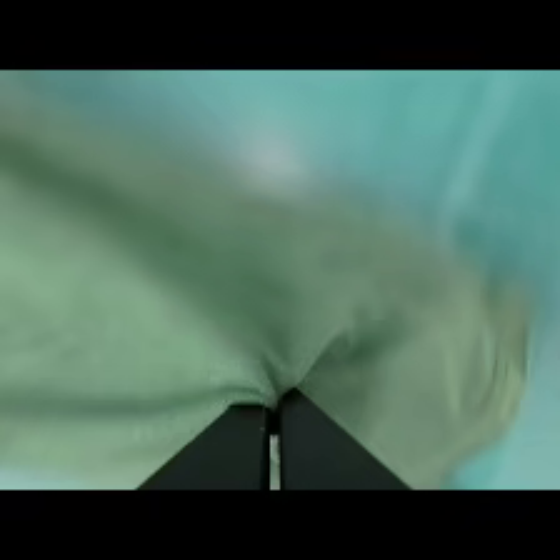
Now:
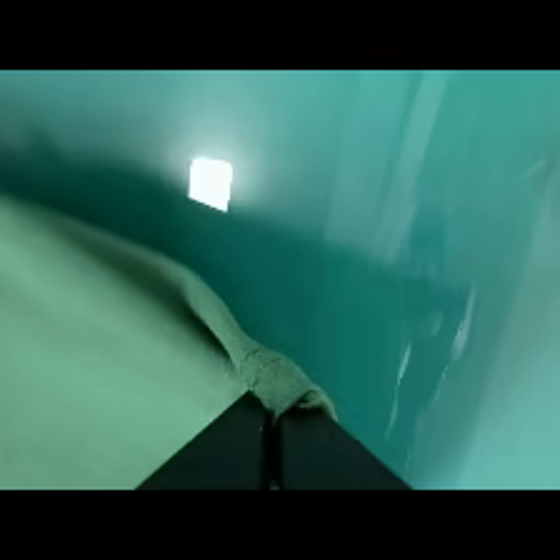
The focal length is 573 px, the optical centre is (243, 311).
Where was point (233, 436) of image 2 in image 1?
on the gripper
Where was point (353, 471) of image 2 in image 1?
on the gripper
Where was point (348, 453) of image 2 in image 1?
on the gripper
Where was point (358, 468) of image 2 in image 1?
on the gripper
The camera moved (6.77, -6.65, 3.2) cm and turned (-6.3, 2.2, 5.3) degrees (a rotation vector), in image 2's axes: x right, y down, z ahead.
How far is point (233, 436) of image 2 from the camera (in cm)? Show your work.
Match in image 1: it moves with the camera, so can't triangulate
Depth ≈ 12.7 cm
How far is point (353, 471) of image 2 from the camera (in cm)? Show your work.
Match in image 1: it moves with the camera, so can't triangulate
Depth ≈ 11.2 cm
